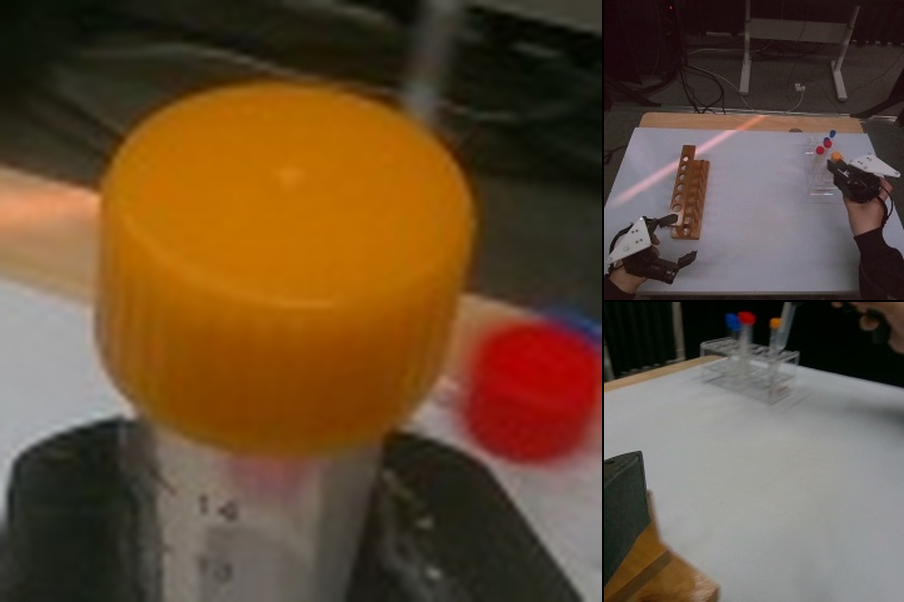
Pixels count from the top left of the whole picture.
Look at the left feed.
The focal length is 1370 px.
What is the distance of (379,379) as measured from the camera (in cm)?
6.4

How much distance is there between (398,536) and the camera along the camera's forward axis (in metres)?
0.083

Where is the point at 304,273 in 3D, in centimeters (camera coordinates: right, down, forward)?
(0.0, -0.1, 6.0)

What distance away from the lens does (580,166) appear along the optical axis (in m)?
1.969

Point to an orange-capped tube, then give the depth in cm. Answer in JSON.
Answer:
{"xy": [266, 542], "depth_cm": 7.4}

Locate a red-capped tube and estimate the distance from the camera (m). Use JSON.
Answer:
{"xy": [542, 391], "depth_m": 0.187}

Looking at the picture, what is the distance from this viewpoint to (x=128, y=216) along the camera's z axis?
0.207ft

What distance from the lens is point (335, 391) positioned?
6.3 cm

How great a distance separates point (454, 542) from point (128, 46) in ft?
6.755

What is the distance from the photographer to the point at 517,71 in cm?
216.5

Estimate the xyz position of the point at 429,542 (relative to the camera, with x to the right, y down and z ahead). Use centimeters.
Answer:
(0.8, 1.5, 8.2)

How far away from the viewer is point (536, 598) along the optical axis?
0.257ft

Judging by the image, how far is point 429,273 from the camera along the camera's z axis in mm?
63
